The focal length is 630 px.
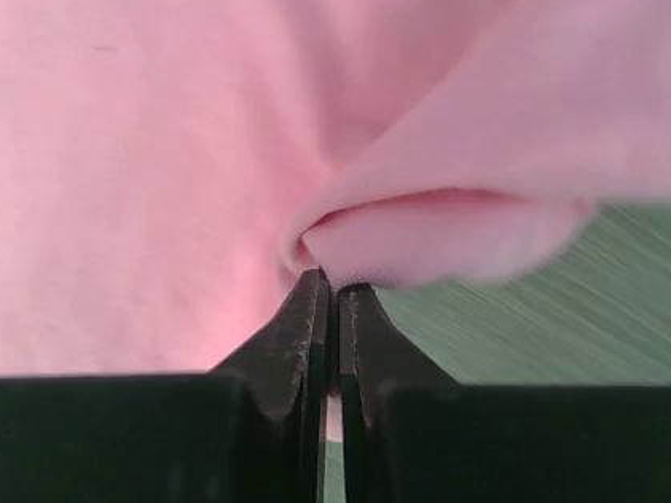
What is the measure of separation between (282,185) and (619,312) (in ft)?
0.48

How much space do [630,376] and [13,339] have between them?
0.829ft

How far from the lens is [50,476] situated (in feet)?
0.11

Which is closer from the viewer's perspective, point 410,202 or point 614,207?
point 410,202

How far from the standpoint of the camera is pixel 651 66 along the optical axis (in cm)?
20.4

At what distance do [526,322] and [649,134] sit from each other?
8.8cm

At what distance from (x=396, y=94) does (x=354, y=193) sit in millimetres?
60

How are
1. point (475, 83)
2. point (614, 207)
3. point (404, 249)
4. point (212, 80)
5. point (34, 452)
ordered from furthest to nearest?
1. point (614, 207)
2. point (212, 80)
3. point (475, 83)
4. point (404, 249)
5. point (34, 452)

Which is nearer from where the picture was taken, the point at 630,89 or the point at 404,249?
the point at 404,249

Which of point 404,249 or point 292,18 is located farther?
point 292,18

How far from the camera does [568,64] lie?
19.8 centimetres

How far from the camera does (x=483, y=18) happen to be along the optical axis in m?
0.21

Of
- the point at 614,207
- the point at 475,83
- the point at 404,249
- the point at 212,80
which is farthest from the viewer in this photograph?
the point at 614,207

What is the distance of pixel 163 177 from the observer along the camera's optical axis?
0.749 feet

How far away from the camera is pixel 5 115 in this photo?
0.22 m

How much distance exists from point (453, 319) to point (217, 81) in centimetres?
12.9

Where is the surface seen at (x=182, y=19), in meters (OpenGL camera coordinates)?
(-0.053, 0.080, -0.211)

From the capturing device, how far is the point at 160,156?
226 millimetres

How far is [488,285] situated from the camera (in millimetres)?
248

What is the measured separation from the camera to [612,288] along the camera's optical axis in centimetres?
25.2

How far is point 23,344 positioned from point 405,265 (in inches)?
6.49

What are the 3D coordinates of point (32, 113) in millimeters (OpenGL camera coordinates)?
(-107, 49, -219)

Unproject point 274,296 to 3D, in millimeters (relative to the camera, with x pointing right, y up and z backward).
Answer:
(-23, -17, -245)
